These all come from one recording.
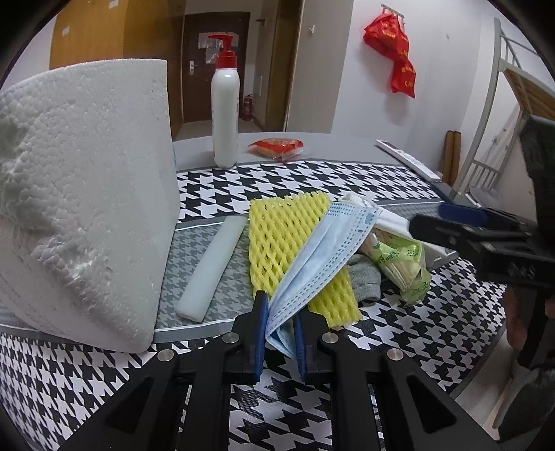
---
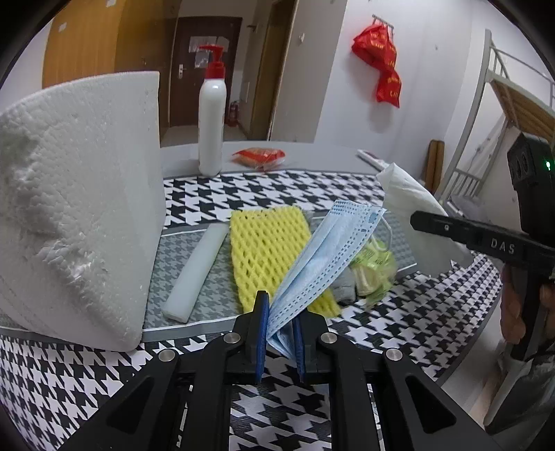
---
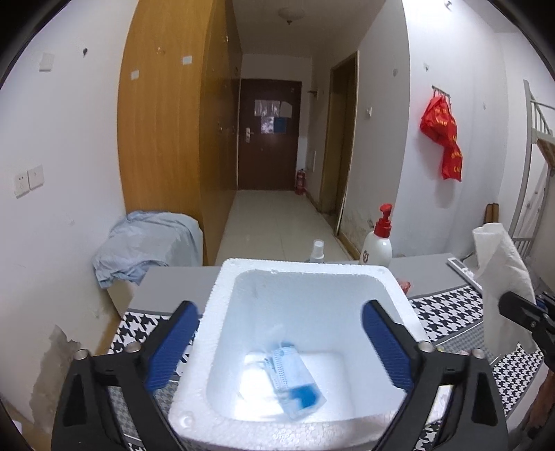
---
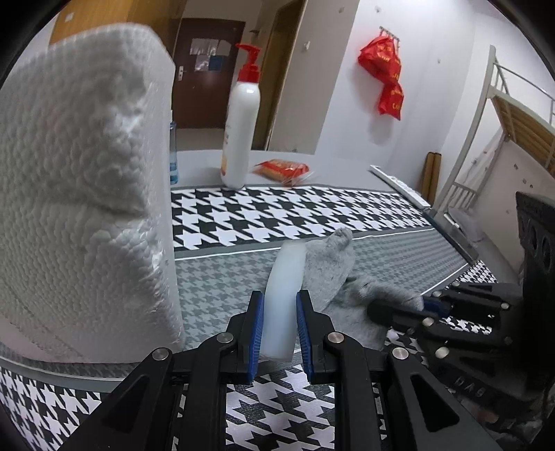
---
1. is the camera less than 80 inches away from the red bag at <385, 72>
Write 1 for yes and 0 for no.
1
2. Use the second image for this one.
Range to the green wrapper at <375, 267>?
6.8 inches
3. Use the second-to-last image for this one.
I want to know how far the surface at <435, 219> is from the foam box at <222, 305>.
69.8 inches
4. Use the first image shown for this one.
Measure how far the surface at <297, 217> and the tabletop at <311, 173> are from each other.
6.2 inches
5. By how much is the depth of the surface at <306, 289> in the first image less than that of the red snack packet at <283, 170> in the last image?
8.7 inches
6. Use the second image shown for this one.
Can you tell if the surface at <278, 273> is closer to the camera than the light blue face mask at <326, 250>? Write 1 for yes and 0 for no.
0
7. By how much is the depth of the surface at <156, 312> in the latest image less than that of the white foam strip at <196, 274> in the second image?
3.5 inches
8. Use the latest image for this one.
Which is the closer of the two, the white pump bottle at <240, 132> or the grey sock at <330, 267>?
The grey sock
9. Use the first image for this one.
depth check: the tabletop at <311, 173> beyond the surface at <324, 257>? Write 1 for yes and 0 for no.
1
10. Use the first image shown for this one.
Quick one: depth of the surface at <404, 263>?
5.9 inches
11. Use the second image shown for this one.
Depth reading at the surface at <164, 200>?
8.3 inches
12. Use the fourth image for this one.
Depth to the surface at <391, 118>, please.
49.9 inches
